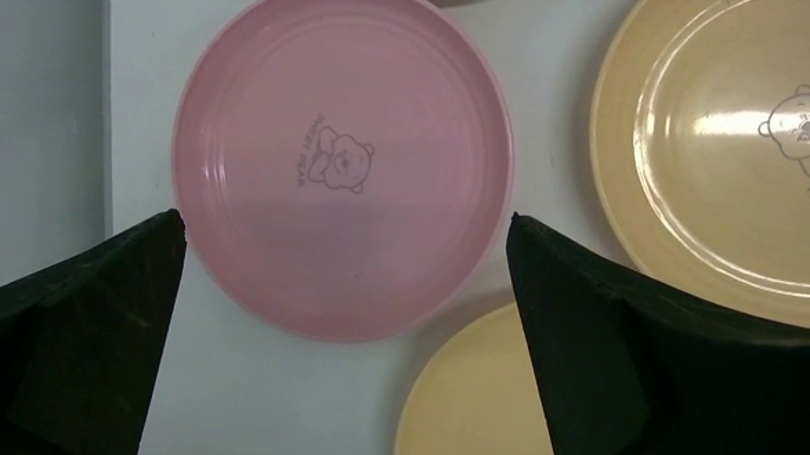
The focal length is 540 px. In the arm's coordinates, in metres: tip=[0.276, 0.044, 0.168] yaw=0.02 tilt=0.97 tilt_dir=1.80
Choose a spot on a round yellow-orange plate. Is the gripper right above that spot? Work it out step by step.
Round yellow-orange plate: pixel (473, 430)
Spot straight below the gripper: (443, 209)
Gap right in the picture ≈ 0.014 m
Gap up in the picture ≈ -0.120 m
Picture right, in the arm's axes = (cos(yaw), sin(yaw)) = (cos(0.02), sin(0.02)) = (1.000, 0.020)
Picture up, in the arm's axes = (-sin(yaw), cos(yaw)) = (-0.020, 1.000)
Move = gap right · picture right + gap up · picture up = 0.014 · (1.000, 0.020) + (-0.120) · (-0.020, 1.000) = (0.016, -0.120) m
New position = tip + move = (0.276, 0.044) + (0.016, -0.120) = (0.292, -0.076) m
Length of the move = √(0.016² + (-0.120)²) = 0.121 m
Lined up (within 0.02 m)? 0.121 ≥ 0.02, so no
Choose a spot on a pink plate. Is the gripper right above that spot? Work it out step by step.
Pink plate: pixel (344, 137)
Spot straight below the gripper: (443, 209)
Gap right in the picture ≈ -0.056 m
Gap up in the picture ≈ 0.041 m
Picture right, in the arm's axes = (cos(yaw), sin(yaw)) = (cos(0.02), sin(0.02)) = (1.000, 0.020)
Picture up, in the arm's axes = (-sin(yaw), cos(yaw)) = (-0.020, 1.000)
Move = gap right · picture right + gap up · picture up = -0.056 · (1.000, 0.020) + 0.041 · (-0.020, 1.000) = (-0.057, 0.040) m
New position = tip + move = (0.276, 0.044) + (-0.057, 0.040) = (0.219, 0.084) m
Length of the move = √((-0.057)² + 0.040²) = 0.070 m
Lined up (within 0.02 m)? 0.070 ≥ 0.02, so no
